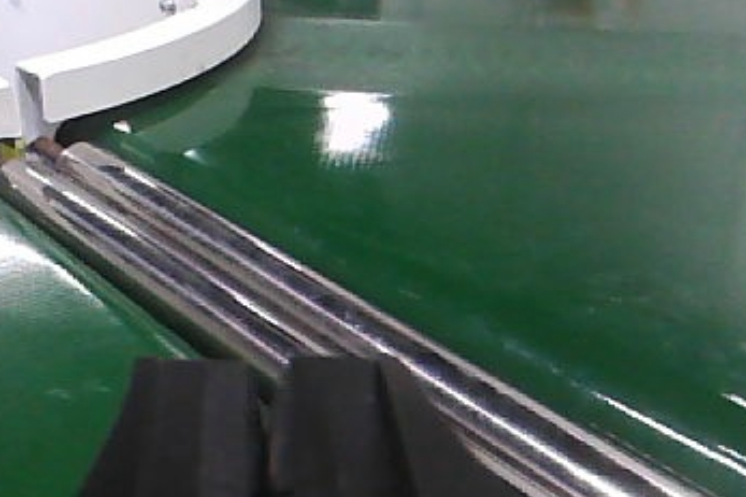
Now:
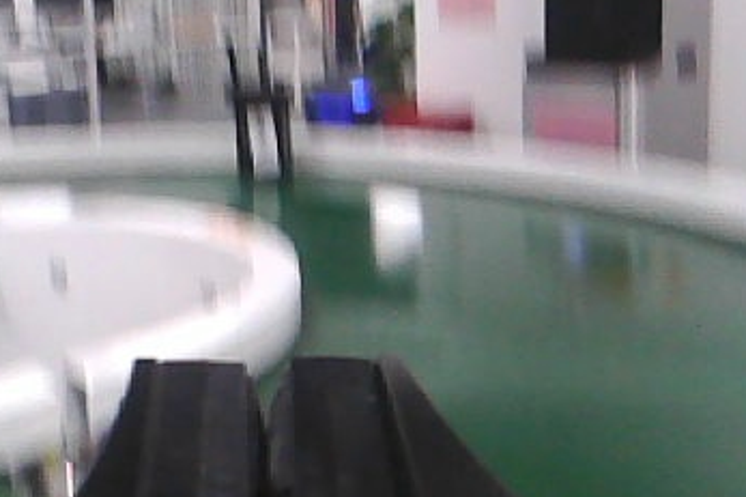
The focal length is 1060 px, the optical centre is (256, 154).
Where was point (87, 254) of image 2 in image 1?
out of view
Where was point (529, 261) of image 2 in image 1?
out of view
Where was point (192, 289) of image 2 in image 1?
[149, 2]
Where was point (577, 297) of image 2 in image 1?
[539, 2]
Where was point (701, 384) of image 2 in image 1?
[657, 77]
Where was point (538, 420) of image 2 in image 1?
[494, 111]
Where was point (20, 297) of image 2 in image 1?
out of view
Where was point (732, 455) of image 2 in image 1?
[681, 137]
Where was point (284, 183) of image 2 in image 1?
out of view
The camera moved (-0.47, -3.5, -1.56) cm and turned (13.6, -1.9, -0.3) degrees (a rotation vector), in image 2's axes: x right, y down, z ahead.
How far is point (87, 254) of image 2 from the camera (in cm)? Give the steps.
Match in image 1: out of view, so can't triangulate
Estimated depth ≈ 112.7 cm
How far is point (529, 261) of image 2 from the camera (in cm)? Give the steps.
Match in image 1: out of view, so can't triangulate
Estimated depth ≈ 102.1 cm
